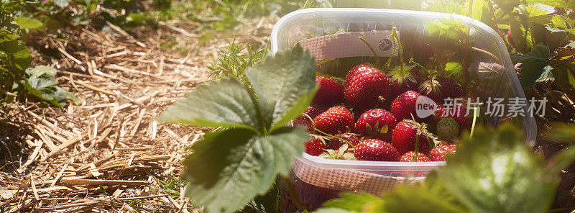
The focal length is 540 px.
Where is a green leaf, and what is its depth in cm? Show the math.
Pixel: (215, 106)
Opposite edges: (157, 118), (254, 104)
Apparent size = sqrt((254 - 157)^2 + (118 - 104)^2) = 98 px
Real size ≈ 5.3 cm
Distance from the camera = focal length * real size / apparent size = 540 * 5.3 / 98 = 29.2 cm
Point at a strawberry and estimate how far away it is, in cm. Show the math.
Pixel: (440, 88)
Opposite edges: (420, 88), (462, 89)
Apparent size = sqrt((462 - 420)^2 + (89 - 88)^2) = 42 px
Real size ≈ 3.4 cm
Distance from the camera = focal length * real size / apparent size = 540 * 3.4 / 42 = 43.7 cm
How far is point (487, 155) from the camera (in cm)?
24.7
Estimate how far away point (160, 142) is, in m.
0.506
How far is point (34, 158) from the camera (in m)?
0.478
